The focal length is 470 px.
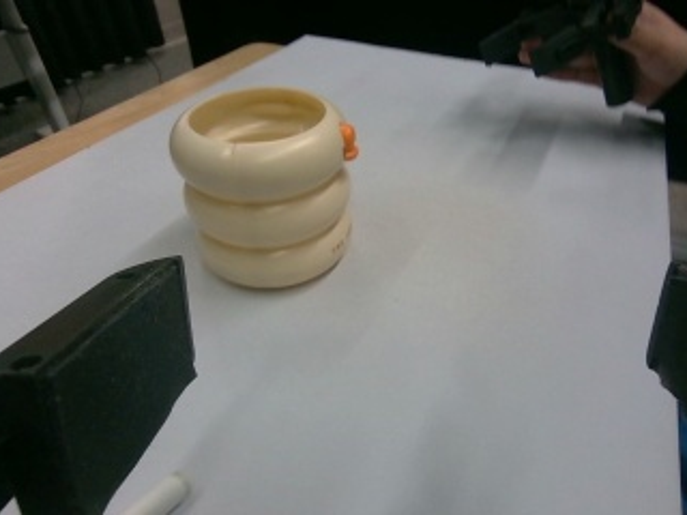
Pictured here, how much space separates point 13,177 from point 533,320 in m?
0.481

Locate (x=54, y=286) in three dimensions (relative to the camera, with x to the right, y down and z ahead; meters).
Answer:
(-0.186, 0.019, 0.314)

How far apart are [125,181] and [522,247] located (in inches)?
13.04

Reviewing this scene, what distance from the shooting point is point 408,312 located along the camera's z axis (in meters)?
0.286

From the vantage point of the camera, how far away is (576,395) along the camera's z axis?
0.779 ft

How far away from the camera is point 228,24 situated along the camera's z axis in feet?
4.857

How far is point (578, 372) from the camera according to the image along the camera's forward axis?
9.76 inches

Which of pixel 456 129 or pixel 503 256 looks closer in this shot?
pixel 503 256

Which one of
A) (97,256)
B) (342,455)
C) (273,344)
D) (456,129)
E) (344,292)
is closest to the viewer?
(342,455)

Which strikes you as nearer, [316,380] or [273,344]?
[316,380]

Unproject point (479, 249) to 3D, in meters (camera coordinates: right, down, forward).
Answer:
(0.098, -0.005, 0.328)

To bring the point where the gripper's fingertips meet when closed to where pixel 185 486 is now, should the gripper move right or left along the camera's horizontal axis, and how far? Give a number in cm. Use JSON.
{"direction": "left", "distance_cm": 8.6}

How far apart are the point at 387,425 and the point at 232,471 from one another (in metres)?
0.075

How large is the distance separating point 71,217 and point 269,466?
0.265 meters

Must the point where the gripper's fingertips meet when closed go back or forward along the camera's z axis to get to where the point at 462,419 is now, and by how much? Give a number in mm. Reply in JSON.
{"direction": "forward", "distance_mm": 118}

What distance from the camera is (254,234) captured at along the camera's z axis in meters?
0.271

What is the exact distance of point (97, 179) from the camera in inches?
16.32

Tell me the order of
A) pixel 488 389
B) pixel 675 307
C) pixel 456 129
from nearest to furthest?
pixel 675 307, pixel 488 389, pixel 456 129

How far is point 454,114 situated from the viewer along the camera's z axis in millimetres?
497

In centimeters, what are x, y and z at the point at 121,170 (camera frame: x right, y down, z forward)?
(-19.5, -7.7, 42.4)

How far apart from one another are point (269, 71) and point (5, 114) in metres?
1.977

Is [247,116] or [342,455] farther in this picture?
[247,116]

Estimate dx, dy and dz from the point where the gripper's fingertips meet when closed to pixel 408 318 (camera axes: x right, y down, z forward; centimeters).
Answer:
(2.3, 3.0, 16.9)

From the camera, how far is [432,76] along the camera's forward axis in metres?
0.582

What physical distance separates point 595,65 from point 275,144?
13.30 inches

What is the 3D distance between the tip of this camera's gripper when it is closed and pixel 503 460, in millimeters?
146

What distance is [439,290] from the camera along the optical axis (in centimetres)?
29.9
